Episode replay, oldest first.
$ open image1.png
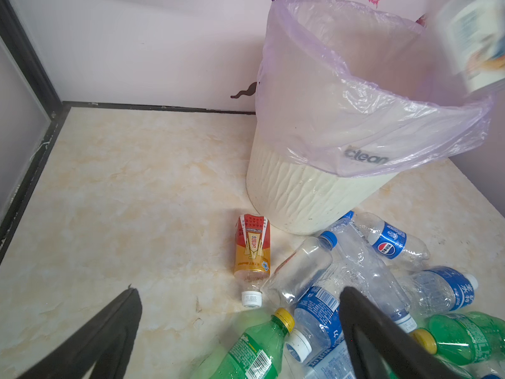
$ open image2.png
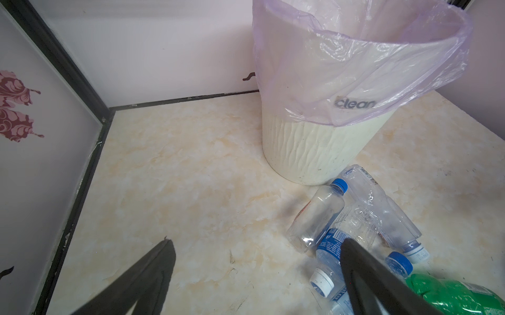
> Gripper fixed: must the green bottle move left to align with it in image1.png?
yes
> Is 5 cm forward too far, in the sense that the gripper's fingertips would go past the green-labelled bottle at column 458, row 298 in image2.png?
no
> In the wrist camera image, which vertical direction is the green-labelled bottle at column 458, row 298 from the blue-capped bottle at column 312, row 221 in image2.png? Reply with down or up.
down
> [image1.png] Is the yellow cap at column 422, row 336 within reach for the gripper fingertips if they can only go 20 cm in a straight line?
no
